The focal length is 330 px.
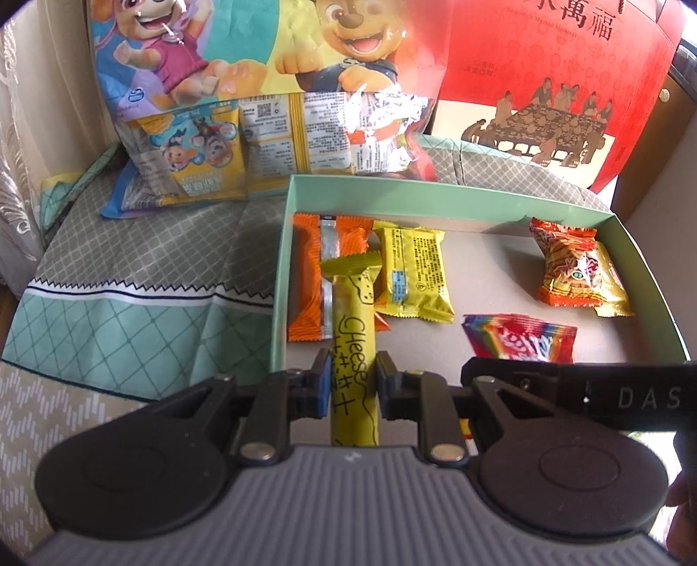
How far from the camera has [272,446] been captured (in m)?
0.061

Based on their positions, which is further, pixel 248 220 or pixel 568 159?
pixel 568 159

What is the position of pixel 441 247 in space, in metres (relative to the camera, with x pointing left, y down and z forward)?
(-0.085, -0.030, 0.297)

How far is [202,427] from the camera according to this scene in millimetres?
64

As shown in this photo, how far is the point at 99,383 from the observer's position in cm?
18.3

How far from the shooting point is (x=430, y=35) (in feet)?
0.802

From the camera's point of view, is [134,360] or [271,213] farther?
[271,213]

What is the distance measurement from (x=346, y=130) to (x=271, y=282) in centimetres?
15.1

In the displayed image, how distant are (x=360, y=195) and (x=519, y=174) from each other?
27.0 centimetres

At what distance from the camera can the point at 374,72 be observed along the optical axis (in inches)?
9.79

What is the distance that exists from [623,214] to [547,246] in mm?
1257

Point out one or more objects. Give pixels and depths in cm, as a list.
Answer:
- cheese stick [354,348]: 14.1 cm
- big cartoon-dog snack bag [261,87]: 23.4 cm
- red gift box [566,87]: 32.0 cm
- patterned cloth [152,261]: 25.1 cm
- orange noodle pack [566,268]: 24.7 cm
- yellow packet [412,274]: 24.9 cm

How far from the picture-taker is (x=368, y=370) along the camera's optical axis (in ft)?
0.449

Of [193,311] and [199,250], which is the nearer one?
[193,311]

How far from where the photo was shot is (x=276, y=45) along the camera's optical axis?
0.733 feet

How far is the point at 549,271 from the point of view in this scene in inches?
10.45

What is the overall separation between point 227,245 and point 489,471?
10.38 inches

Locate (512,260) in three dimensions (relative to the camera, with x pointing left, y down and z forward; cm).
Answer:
(-16.2, -2.0, 29.9)
